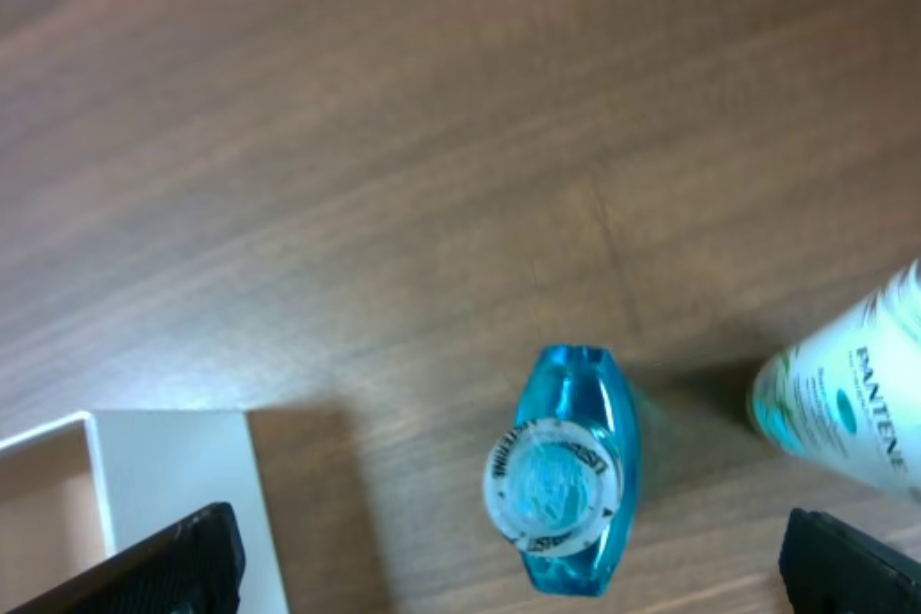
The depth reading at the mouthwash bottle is 13.1 cm.
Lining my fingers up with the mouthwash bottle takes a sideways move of 0.8 cm right.
